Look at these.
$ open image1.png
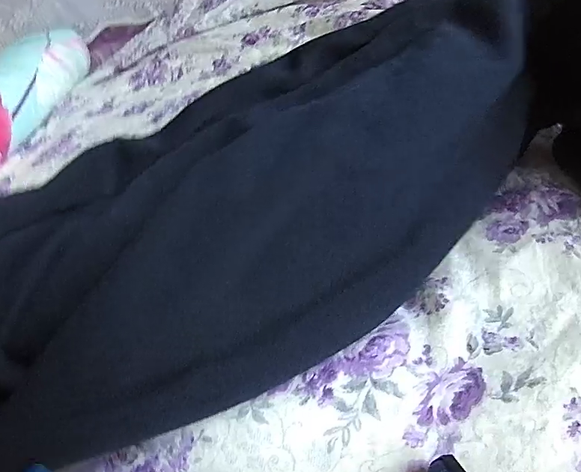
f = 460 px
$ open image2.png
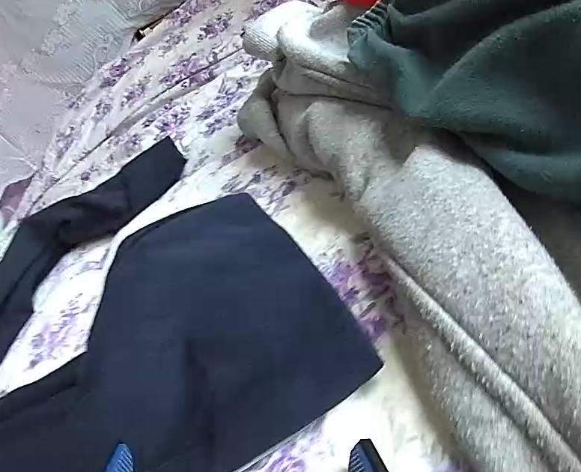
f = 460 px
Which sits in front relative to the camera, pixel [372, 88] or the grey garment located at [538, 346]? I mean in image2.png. the grey garment located at [538, 346]
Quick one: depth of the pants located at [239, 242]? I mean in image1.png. approx. 0.135 meters
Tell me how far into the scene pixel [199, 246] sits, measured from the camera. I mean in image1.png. approx. 0.134 meters
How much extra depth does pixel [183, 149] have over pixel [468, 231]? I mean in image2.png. approx. 0.337 meters
